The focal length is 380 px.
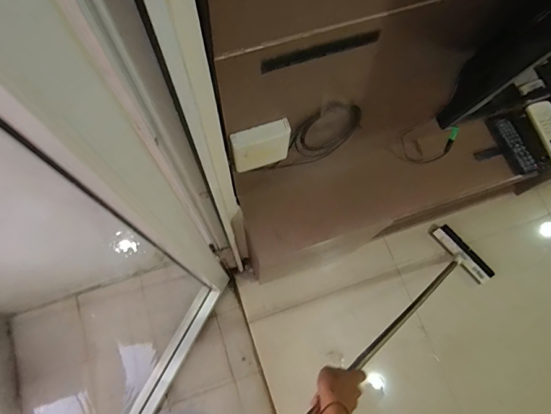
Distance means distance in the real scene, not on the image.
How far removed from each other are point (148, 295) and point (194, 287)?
0.149 metres

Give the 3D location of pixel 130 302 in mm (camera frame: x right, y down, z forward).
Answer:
(-457, 299, 1185)

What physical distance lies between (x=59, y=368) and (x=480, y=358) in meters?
1.318

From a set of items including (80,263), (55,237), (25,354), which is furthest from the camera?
(25,354)

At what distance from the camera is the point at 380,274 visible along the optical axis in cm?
120.7

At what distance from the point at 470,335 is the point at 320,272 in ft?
1.801

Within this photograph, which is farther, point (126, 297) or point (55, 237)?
point (126, 297)

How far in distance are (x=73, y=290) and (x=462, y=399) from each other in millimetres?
1249

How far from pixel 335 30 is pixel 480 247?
109.5 centimetres

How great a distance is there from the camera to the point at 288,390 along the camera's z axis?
1096mm

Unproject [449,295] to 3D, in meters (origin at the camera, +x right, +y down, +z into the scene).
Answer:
(0.603, 0.307, 1.302)

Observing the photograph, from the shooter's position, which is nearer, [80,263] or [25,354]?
[80,263]

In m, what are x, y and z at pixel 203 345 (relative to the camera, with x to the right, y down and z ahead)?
(-0.220, 0.421, 1.146)

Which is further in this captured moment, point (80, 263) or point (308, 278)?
point (308, 278)

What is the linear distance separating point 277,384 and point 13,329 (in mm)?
803

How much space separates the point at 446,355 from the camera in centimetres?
124.2

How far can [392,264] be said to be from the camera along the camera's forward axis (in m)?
1.222

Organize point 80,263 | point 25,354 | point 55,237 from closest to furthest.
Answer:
1. point 55,237
2. point 80,263
3. point 25,354

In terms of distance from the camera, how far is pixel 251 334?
1147 millimetres

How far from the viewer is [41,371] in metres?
1.142

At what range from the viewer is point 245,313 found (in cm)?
116.2

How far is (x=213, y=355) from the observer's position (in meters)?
1.138

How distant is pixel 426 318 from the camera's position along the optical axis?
1.313m
